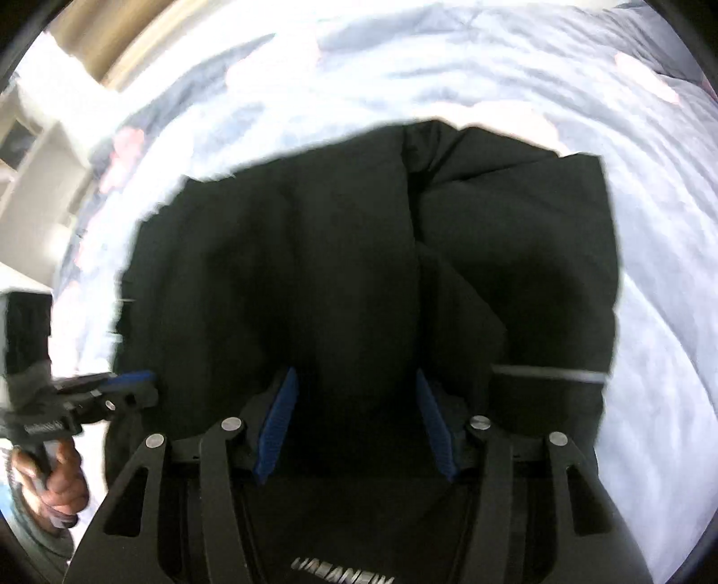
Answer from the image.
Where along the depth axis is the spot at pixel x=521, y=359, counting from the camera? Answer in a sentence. The depth of the spot at pixel x=521, y=359 is 0.121 metres.
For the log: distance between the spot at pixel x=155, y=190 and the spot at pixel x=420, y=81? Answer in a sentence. distance from the spot at pixel x=155, y=190 to the spot at pixel x=420, y=81 is roughly 0.438 metres
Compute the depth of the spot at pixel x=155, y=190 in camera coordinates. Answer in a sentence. The distance from the camera to the spot at pixel x=155, y=190 is 0.351 metres.
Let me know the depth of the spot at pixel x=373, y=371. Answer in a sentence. The range from the camera to the spot at pixel x=373, y=371 is 0.124 metres.
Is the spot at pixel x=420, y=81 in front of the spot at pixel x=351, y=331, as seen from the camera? no
